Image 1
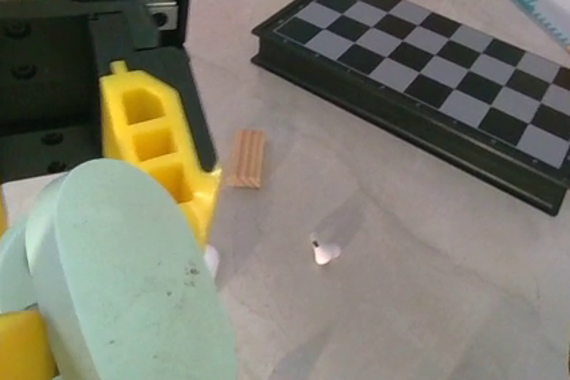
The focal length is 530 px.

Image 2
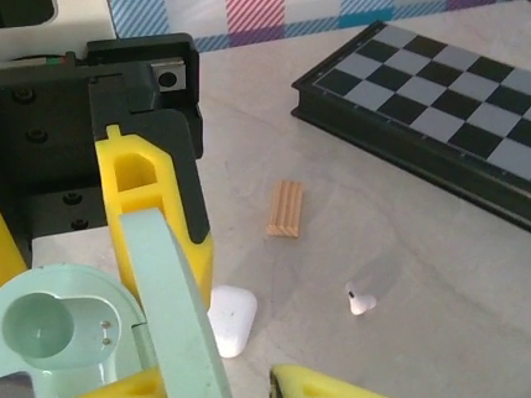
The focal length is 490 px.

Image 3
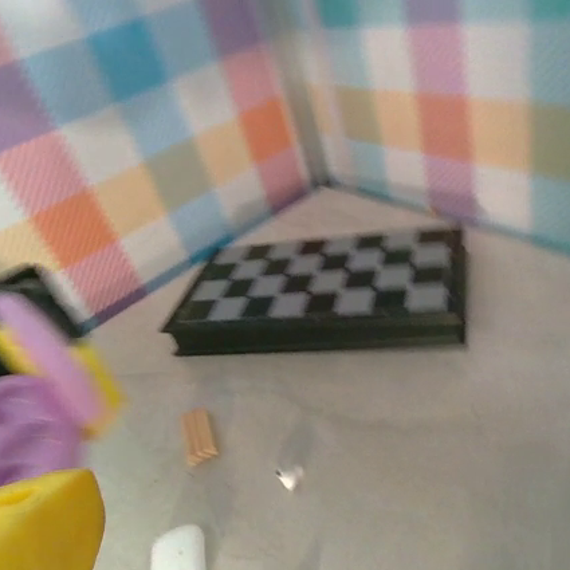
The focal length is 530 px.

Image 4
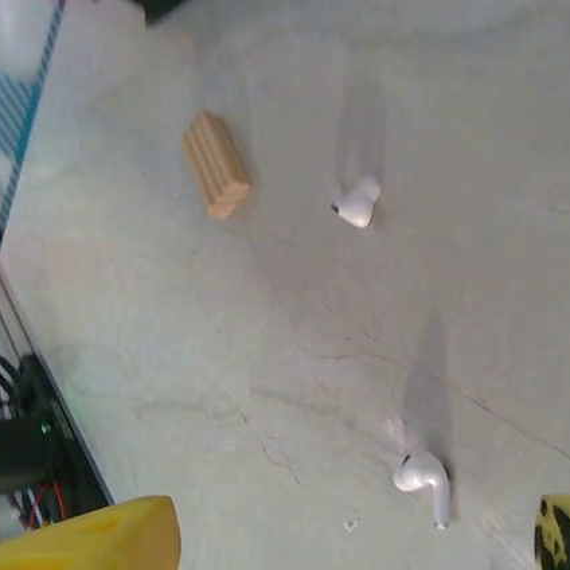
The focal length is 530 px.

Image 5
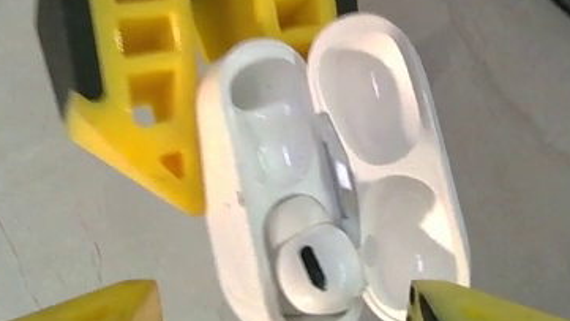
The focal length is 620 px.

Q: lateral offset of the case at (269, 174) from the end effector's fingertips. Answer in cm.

left 0.3 cm

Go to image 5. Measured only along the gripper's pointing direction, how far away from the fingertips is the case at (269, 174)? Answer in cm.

approximately 2.9 cm

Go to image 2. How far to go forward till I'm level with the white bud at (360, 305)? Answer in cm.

approximately 25.3 cm

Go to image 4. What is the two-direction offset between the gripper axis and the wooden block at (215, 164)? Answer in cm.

left 7.9 cm, then up 2.1 cm

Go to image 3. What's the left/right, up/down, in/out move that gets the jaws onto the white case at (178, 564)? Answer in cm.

left 12.7 cm, then down 29.7 cm, then forward 20.8 cm

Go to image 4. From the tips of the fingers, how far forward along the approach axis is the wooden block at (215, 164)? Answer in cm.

approximately 24.7 cm

